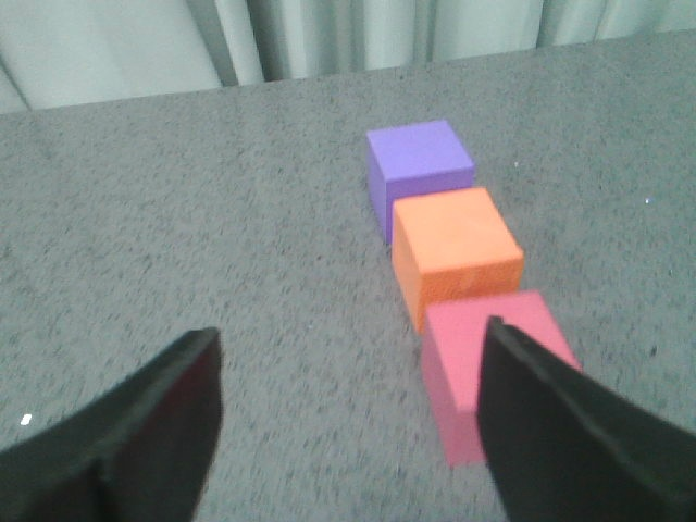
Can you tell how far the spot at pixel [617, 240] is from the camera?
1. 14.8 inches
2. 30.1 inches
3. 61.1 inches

1

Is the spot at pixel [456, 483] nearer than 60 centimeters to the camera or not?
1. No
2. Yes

2

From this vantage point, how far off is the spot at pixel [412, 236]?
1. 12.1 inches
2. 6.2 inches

1

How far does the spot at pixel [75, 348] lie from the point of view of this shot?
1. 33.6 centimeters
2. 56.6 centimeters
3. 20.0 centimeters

1

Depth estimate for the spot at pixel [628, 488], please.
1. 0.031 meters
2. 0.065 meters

2

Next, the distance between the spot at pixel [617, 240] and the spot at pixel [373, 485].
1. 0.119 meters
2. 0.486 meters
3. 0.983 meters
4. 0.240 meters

4

